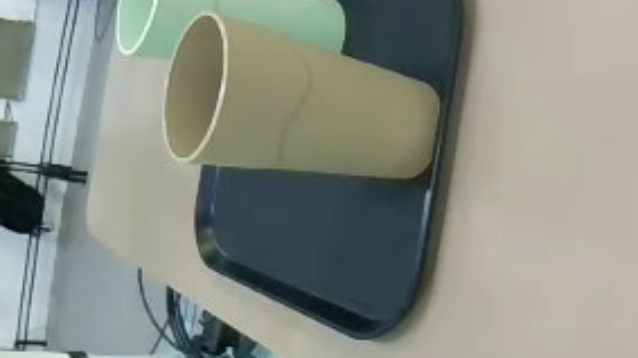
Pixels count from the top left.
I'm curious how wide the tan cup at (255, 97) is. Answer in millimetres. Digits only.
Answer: 71
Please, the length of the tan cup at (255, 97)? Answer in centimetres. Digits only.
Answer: 16.6
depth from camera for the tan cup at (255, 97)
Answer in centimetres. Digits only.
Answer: 42.5
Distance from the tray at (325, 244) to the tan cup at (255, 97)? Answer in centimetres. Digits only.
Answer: 20.4
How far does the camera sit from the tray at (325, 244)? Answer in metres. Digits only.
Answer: 0.605
